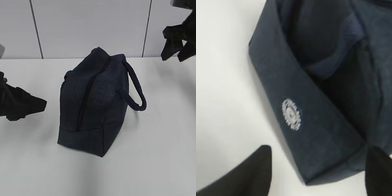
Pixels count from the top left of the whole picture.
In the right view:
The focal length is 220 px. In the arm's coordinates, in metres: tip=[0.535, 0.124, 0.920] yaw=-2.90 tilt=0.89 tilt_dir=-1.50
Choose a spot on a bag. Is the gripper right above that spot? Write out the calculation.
Bag: pixel (352, 76)
Going straight down, the gripper lands at: (289, 192)
Gap right in the picture ≈ 0.023 m
Gap up in the picture ≈ 0.059 m
Picture right, in the arm's axes = (cos(yaw), sin(yaw)) = (cos(-2.90), sin(-2.90)) = (-0.971, -0.239)
Picture up, in the arm's axes = (-sin(yaw), cos(yaw)) = (0.239, -0.971)
Move = gap right · picture right + gap up · picture up = 0.023 · (-0.971, -0.239) + 0.059 · (0.239, -0.971) = (-0.008, -0.063) m
Goal = tip + move = (0.535, 0.124) + (-0.008, -0.063) = (0.527, 0.061) m
Distance to move = √((-0.008)² + (-0.063)²) = 0.064 m
Lined up (within 0.02 m)? 0.064 ≥ 0.02, so no
